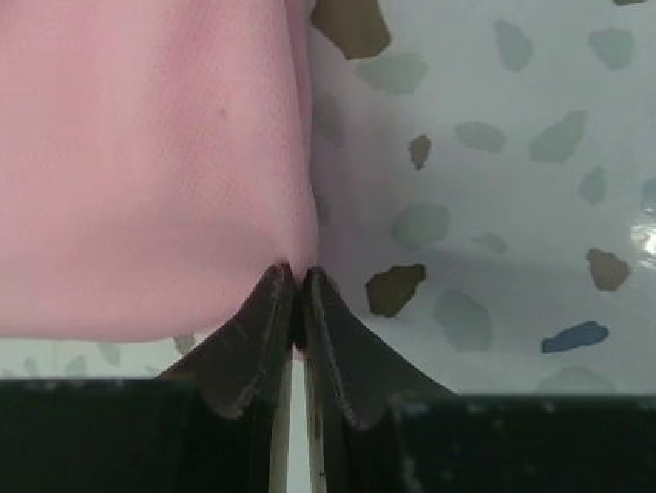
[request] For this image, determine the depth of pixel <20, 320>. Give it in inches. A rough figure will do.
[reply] 8 inches.
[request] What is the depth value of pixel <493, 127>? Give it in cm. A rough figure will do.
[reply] 14 centimetres.
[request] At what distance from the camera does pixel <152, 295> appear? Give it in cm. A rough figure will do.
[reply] 18 centimetres.
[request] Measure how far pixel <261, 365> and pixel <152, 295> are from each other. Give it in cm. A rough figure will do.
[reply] 10 centimetres.
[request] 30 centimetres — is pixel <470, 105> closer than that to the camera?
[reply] Yes.
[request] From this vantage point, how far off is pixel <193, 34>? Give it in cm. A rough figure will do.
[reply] 16 centimetres.
